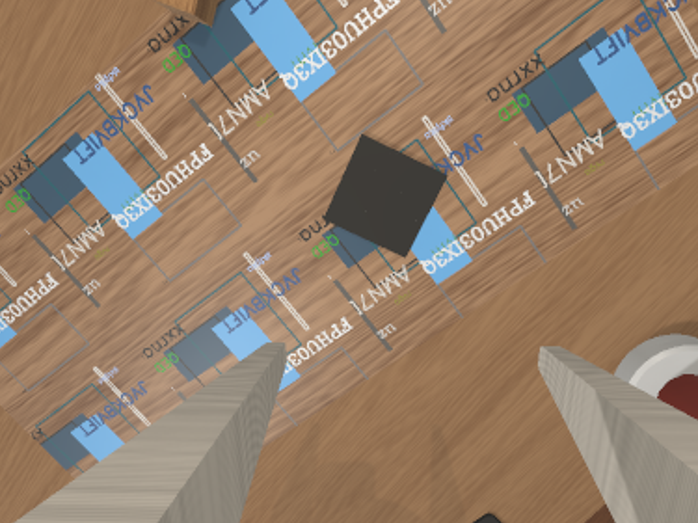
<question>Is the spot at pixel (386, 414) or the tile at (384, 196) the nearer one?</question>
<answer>The tile at (384, 196).</answer>
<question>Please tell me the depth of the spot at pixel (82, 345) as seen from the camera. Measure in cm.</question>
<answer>Around 35.3 cm.</answer>
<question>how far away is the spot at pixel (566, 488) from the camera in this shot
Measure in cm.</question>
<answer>Around 35.1 cm.</answer>
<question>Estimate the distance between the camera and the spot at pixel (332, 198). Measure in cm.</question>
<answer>Around 29.4 cm.</answer>
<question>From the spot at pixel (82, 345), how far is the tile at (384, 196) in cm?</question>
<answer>Around 28.8 cm.</answer>
